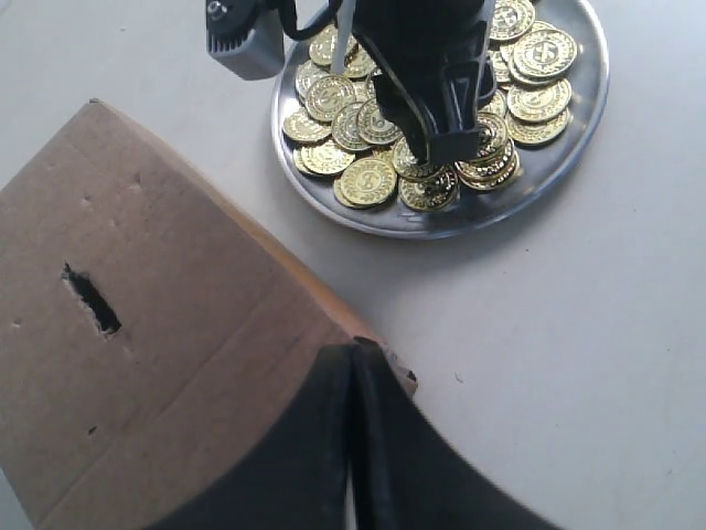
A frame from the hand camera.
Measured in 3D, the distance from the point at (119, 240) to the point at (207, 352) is 2.8 in.
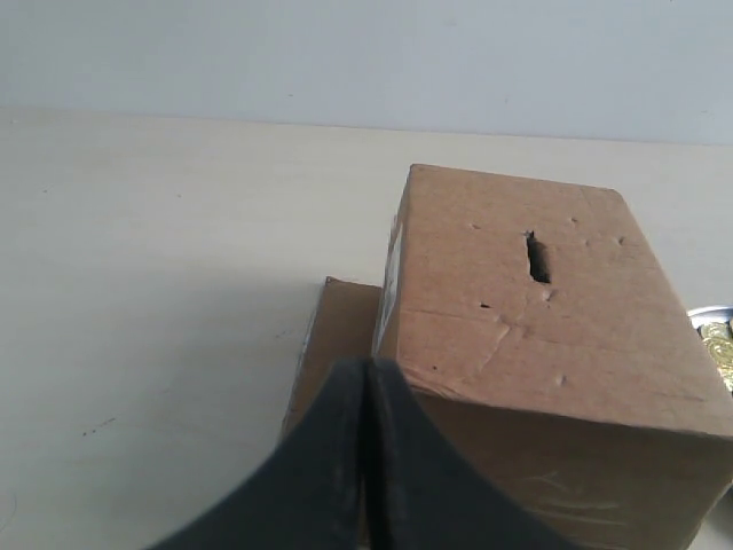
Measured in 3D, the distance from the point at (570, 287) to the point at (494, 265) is 1.5 in.
